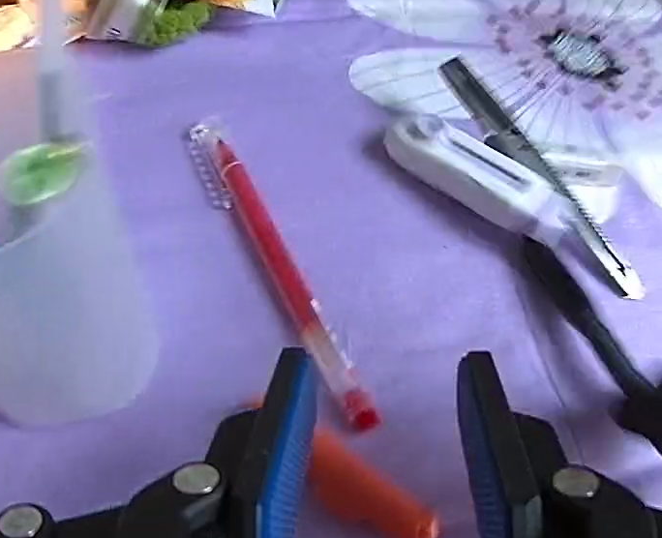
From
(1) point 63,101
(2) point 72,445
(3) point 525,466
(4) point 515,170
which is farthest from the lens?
(4) point 515,170

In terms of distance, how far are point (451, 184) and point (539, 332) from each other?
68 millimetres

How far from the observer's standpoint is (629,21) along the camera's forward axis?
1.060 feet

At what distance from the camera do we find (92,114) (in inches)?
9.89

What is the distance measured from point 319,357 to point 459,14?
8.72 inches

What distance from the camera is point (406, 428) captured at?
0.185m

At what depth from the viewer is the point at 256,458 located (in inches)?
3.51

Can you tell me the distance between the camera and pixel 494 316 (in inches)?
8.20

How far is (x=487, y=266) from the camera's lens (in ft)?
0.723

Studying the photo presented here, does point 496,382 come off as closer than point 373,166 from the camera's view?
Yes

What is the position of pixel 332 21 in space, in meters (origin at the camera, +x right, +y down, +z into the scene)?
(-0.001, -0.130, 0.296)

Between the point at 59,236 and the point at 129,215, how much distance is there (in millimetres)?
112

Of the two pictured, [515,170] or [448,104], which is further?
[448,104]

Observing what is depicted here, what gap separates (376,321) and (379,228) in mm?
40

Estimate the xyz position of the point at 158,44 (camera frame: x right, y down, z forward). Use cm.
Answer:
(-8.8, -10.9, 27.2)

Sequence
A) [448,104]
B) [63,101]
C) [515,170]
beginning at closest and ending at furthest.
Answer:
[63,101]
[515,170]
[448,104]

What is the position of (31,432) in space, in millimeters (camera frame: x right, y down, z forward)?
(-100, 55, 175)

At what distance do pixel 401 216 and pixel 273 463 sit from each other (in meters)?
0.156

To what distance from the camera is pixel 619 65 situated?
0.297 metres

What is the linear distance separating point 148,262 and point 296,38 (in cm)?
14.5

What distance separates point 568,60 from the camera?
0.295 meters

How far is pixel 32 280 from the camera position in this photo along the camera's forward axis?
117 millimetres

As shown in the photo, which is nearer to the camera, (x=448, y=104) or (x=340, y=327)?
(x=340, y=327)
